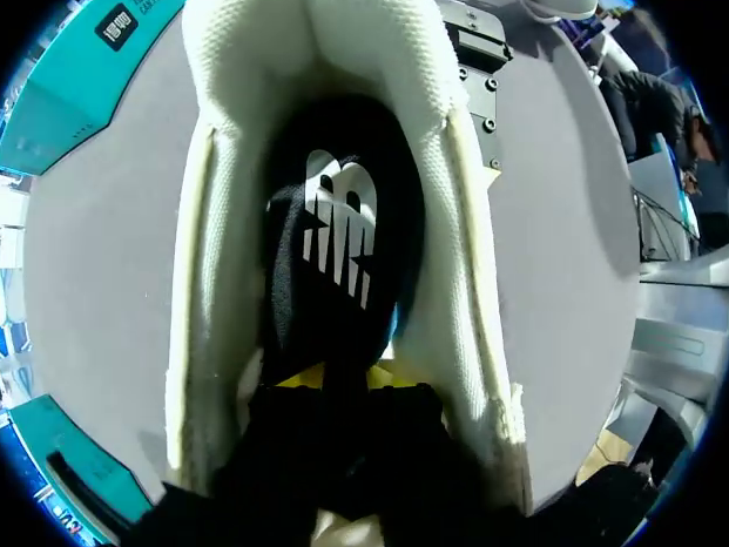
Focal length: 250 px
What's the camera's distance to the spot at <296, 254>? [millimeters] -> The spot at <296, 254> sits about 96 mm away.
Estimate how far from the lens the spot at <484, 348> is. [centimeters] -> 5.2 cm from the camera.
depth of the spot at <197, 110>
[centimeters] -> Looks like 12.3 cm.
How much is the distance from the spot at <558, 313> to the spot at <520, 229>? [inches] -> I'd say 2.9 in.
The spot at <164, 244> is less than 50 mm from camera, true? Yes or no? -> no
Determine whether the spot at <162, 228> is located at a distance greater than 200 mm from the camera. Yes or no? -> no
